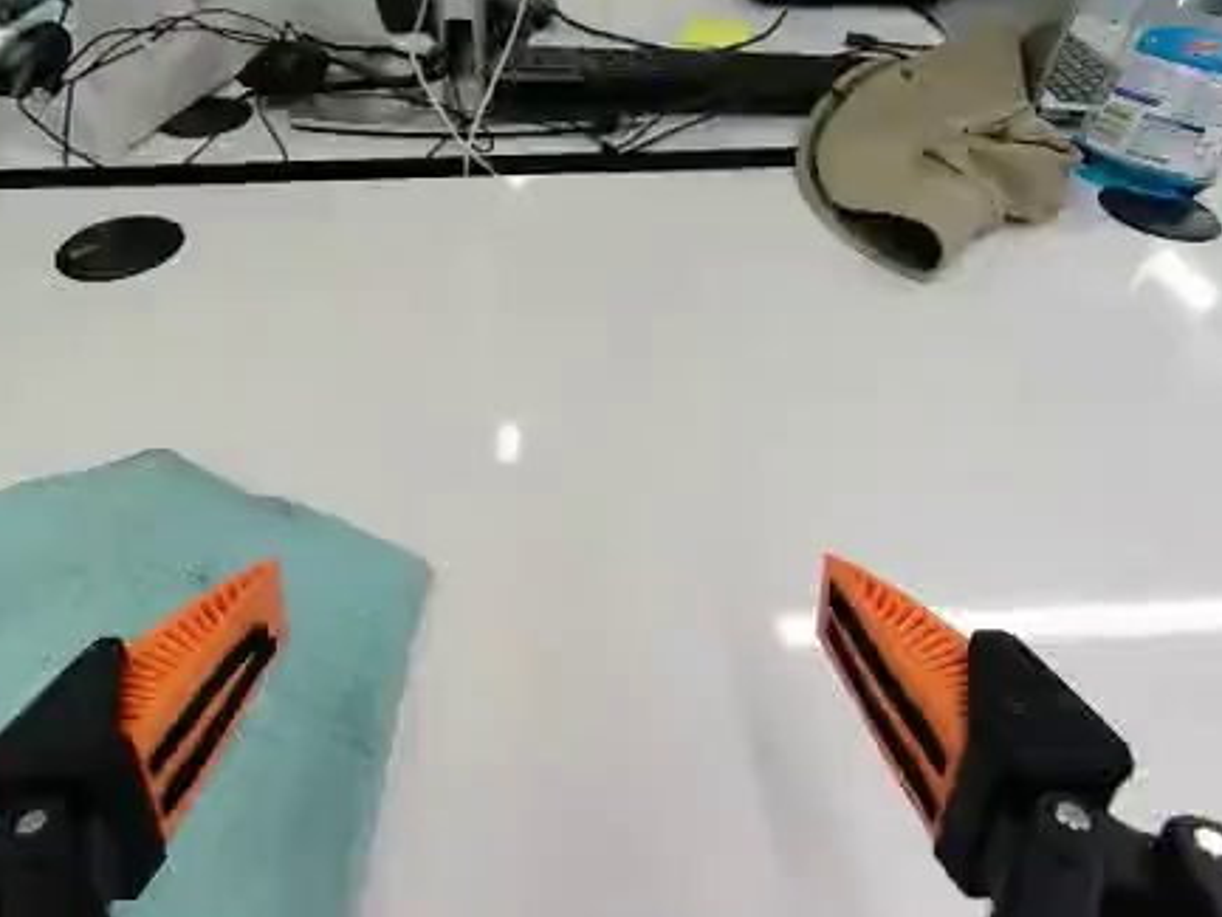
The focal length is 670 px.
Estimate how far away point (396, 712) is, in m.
0.270
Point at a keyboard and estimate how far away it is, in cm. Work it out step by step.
Position in the image: (551, 80)
Opposite edges: (500, 81), (831, 81)
Apparent size = 831 - 500 = 331 px
Actual size ≈ 31.6 cm
Distance = focal length × actual size / apparent size = 670 × 31.6 / 331 = 64.0 cm
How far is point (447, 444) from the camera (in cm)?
37.1
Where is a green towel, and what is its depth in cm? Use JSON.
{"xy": [69, 560], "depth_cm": 29.4}
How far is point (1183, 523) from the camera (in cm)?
33.7
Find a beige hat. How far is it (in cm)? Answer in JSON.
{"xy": [927, 150], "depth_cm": 54.9}
